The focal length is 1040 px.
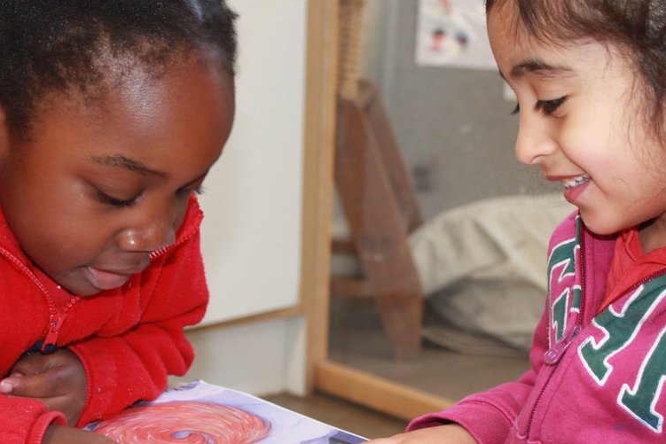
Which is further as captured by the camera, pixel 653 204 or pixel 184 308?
pixel 184 308

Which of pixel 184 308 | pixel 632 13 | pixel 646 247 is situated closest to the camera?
pixel 632 13

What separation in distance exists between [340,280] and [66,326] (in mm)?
1270

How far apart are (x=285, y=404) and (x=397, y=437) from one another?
4.50ft

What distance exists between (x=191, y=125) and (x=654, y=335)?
325mm

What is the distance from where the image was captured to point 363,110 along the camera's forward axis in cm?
200

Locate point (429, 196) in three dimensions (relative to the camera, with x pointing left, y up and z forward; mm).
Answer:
(-178, 47, 1929)

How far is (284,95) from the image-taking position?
192 centimetres

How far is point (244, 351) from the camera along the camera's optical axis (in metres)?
2.05

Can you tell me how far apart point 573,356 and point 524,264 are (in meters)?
1.13

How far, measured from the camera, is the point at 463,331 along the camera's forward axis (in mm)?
1885

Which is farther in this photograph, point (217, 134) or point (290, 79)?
point (290, 79)

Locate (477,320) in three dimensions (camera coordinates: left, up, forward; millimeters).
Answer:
(-258, -176, 1864)

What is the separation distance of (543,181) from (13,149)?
0.39 meters

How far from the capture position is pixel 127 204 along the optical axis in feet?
2.32

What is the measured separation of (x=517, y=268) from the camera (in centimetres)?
183

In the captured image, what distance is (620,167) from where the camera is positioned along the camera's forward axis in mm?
656

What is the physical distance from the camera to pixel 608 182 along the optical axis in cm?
66

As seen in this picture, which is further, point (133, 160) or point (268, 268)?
point (268, 268)

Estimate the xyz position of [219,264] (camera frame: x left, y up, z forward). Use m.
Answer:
(0.20, -0.08, 1.87)

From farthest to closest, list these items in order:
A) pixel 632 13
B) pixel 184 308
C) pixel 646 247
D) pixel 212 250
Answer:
pixel 212 250 → pixel 184 308 → pixel 646 247 → pixel 632 13

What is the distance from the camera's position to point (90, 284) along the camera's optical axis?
772 millimetres

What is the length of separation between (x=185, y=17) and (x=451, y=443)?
0.35 metres
